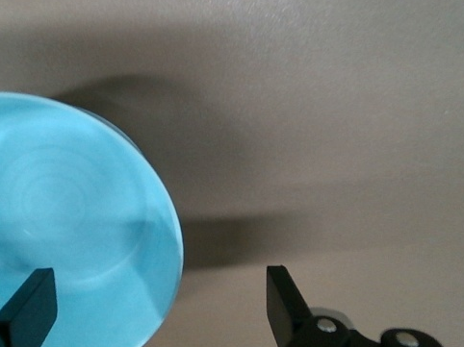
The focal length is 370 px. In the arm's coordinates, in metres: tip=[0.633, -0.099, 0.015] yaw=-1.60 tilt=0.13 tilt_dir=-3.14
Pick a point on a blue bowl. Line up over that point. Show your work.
Blue bowl: at (1, 185)
Spot straight below the gripper: (161, 277)
Error right in the image ≈ -0.076 m
Error up in the image ≈ 0.035 m
Image right, in the arm's axes = (cos(yaw), sin(yaw)) = (cos(-1.60), sin(-1.60)) = (-0.029, -1.000)
Image up, in the arm's axes = (-sin(yaw), cos(yaw)) = (1.000, -0.029)
Move = error right × image right + error up × image up = -0.076 × (-0.029, -1.000) + 0.035 × (1.000, -0.029) = (0.037, 0.075) m
Target = tip + move = (0.633, -0.099) + (0.037, 0.075) = (0.670, -0.024) m
Distance to move = √(0.037² + 0.075²) = 0.084 m
Lined up to begin with (within 0.02 m)? 0.084 ≥ 0.02, so no
